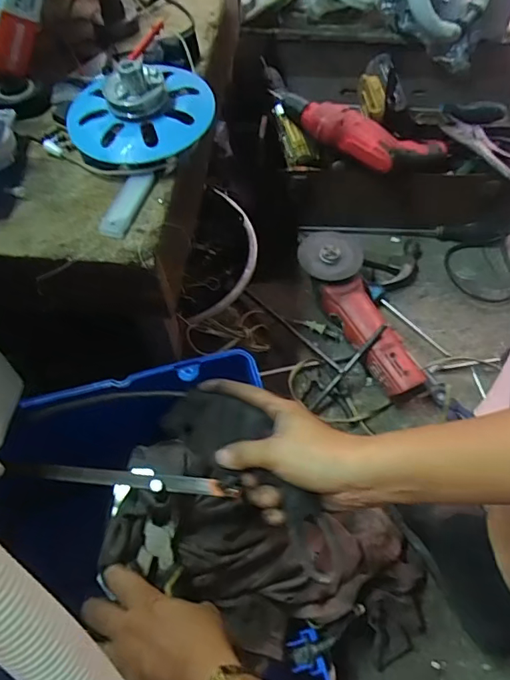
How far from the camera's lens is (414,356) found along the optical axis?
74.0 cm

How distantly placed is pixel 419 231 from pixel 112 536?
71.3 centimetres

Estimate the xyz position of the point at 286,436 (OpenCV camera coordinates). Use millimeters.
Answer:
(23, 71, 358)

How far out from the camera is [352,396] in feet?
2.35

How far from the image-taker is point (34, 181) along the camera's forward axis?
19.19 inches

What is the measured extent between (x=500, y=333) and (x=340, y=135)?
15.82 inches

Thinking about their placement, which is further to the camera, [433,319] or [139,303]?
[433,319]

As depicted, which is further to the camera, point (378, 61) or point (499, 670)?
point (378, 61)

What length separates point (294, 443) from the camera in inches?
13.85

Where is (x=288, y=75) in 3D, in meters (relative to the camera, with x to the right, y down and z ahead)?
(0.065, -0.517, 0.948)

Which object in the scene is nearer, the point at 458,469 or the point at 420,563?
the point at 458,469

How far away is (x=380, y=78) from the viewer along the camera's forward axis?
79.9 centimetres

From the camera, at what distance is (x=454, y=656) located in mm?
547

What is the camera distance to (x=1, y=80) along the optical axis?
0.54m

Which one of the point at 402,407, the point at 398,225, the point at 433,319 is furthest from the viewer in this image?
the point at 398,225

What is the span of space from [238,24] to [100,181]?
0.55 meters

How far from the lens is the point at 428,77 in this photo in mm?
897

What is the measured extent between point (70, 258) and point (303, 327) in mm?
420

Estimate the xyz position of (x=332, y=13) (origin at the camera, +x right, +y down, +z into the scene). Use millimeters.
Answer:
(149, -623, 925)

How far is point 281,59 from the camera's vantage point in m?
0.92

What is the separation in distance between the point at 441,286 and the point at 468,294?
4.4 cm

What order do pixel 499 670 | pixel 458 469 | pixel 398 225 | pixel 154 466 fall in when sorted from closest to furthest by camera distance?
pixel 458 469
pixel 154 466
pixel 499 670
pixel 398 225

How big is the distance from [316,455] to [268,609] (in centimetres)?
21.7
